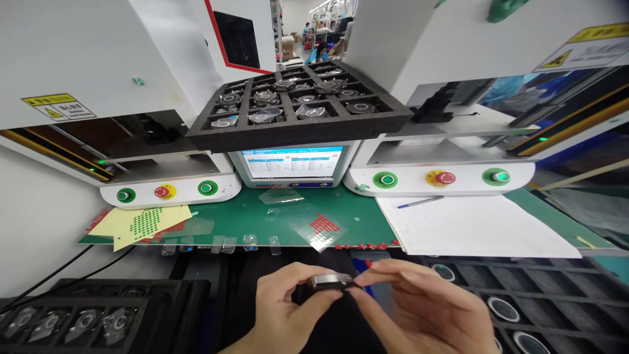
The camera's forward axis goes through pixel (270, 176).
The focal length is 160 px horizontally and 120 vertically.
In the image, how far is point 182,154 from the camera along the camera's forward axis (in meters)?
0.521

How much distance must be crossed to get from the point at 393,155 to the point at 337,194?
204 mm

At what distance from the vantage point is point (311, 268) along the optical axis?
164 millimetres

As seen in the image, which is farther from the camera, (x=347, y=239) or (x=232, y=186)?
(x=232, y=186)

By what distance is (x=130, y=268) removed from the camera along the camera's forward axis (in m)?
0.681

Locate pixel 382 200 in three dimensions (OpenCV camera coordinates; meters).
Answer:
(0.305, 0.085, 0.427)

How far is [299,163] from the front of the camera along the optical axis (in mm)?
379

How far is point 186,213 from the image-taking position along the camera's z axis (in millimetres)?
467

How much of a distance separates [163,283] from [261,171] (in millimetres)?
408

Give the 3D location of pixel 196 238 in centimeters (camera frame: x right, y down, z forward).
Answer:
(-19.1, 21.0, 40.5)

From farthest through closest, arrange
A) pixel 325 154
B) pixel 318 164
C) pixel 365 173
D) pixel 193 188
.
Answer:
1. pixel 193 188
2. pixel 365 173
3. pixel 318 164
4. pixel 325 154

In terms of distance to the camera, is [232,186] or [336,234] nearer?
[336,234]

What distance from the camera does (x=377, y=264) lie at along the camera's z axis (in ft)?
0.460

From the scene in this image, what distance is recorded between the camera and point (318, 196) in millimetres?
459

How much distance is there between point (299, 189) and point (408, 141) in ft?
1.122

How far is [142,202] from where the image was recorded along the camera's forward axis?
475mm

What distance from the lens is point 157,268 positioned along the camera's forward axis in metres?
0.743

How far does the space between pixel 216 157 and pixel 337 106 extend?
28.8 centimetres

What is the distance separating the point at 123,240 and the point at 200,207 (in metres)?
0.220

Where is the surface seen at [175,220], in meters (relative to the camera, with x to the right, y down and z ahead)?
(-0.272, 0.164, 0.451)

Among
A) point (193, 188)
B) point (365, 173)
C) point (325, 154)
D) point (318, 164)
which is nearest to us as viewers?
point (325, 154)

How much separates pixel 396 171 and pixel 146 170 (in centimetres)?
73.9
